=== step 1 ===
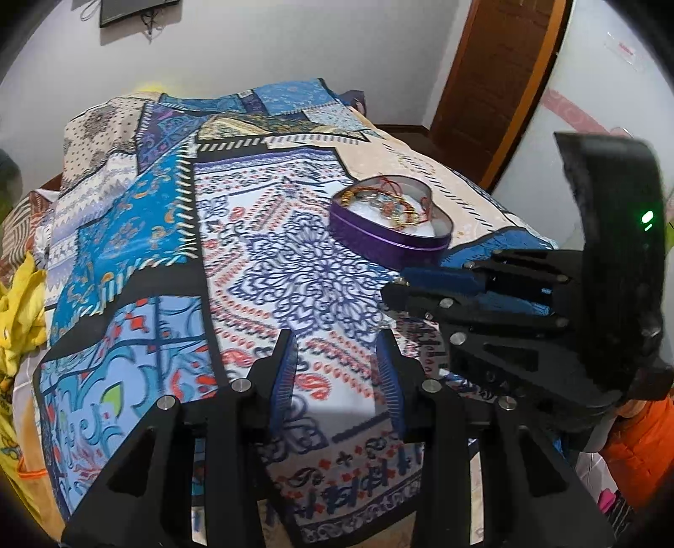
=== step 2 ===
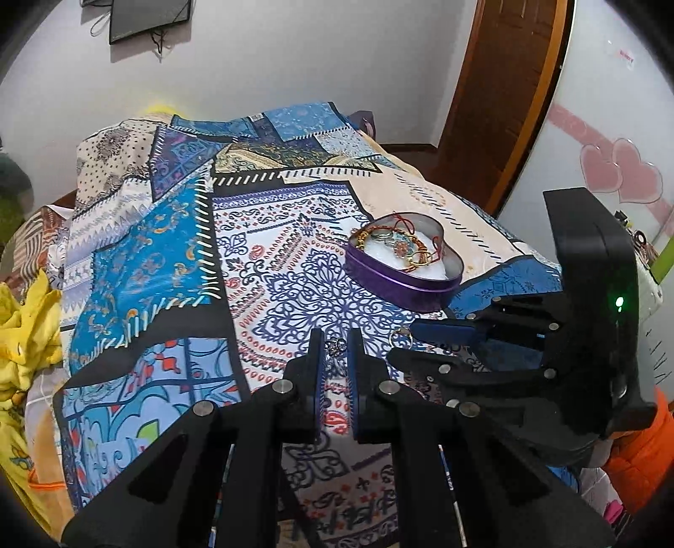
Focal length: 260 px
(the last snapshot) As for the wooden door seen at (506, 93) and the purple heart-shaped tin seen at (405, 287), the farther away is the wooden door.
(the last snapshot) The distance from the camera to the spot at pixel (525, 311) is 0.143 meters.
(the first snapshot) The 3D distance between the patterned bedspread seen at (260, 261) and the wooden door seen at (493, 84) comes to 2.014 meters.
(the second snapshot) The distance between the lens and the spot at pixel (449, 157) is 1.898 meters.
